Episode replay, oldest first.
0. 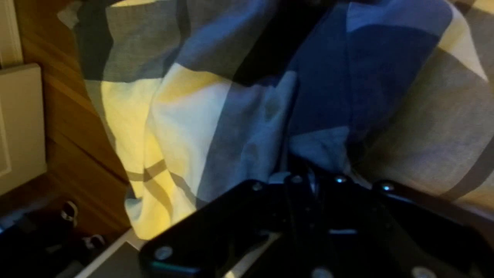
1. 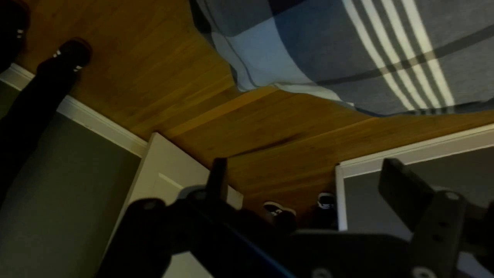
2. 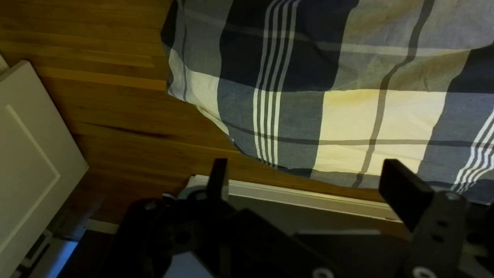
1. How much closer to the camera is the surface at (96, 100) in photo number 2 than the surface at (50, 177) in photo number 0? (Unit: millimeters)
616
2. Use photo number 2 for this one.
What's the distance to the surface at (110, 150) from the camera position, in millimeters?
1997
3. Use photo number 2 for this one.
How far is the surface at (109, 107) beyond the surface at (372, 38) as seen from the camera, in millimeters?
1310
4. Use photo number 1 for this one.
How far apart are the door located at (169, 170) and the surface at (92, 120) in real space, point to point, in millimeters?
510
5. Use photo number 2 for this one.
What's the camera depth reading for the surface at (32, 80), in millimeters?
1514
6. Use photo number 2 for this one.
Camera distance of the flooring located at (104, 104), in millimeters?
1620
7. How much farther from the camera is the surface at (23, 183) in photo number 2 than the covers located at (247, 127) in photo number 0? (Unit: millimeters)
1479
